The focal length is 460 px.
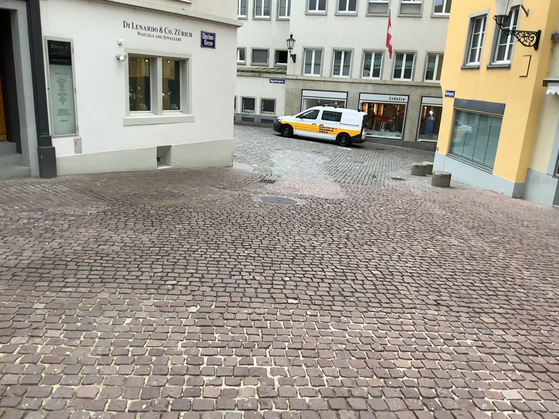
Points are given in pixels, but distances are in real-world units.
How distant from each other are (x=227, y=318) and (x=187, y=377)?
2.74ft

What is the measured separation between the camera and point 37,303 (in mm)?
3436

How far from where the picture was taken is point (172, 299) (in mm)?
3727

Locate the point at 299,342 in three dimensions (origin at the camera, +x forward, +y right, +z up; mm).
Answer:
(3174, 166, -910)

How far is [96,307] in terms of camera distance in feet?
11.3

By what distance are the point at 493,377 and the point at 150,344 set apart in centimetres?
219

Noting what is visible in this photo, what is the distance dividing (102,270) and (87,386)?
1.85 metres

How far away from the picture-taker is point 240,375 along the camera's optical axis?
2.71 meters

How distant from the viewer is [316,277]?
4566 millimetres

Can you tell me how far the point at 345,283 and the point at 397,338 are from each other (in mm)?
1137

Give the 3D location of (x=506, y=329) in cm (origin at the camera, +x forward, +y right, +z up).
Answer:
(373, 186, -96)

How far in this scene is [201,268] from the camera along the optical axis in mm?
4508

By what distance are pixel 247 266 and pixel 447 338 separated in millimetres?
2046

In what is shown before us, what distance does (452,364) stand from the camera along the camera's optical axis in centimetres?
305

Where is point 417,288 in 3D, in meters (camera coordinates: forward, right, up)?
(4.55, 1.39, -0.77)

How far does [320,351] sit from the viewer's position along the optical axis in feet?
10.1

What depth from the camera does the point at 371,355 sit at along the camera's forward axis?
121 inches
